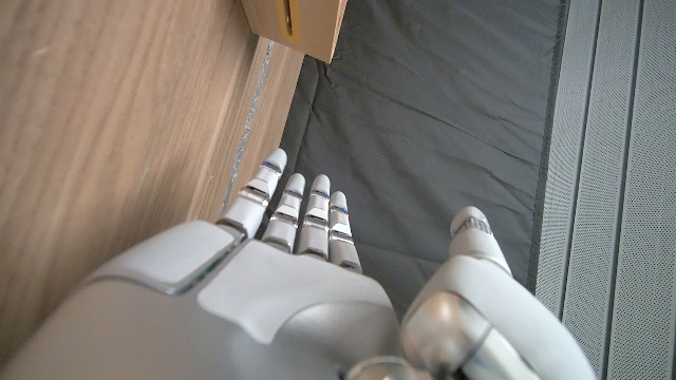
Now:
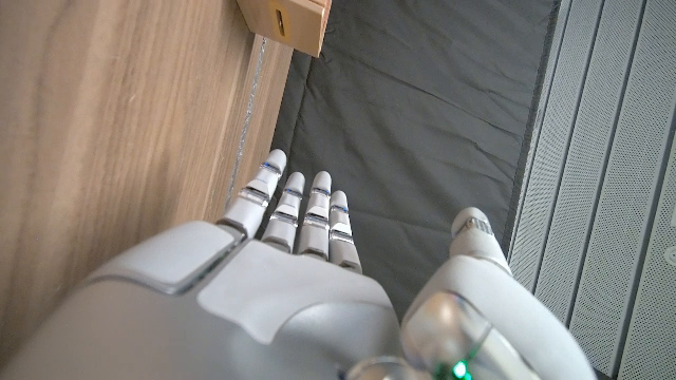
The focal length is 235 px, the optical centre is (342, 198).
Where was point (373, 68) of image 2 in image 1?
[381, 94]
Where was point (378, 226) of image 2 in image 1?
[389, 261]
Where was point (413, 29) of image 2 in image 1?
[420, 58]
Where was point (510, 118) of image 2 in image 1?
[524, 146]
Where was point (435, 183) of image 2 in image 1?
[450, 213]
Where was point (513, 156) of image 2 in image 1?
[531, 186]
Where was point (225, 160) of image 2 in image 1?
[215, 181]
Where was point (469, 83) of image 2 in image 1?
[479, 111]
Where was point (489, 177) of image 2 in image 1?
[507, 208]
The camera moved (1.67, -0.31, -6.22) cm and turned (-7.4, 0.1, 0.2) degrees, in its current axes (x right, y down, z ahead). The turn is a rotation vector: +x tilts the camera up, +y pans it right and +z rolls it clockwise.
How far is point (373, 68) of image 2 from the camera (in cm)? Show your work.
Match in image 1: (381, 94)
Lens distortion: small, but non-square pixels can throw off triangulation
Depth ~ 68.7 cm
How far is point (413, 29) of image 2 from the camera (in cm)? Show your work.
Match in image 1: (420, 58)
Lens distortion: small, but non-square pixels can throw off triangulation
Depth ~ 71.5 cm
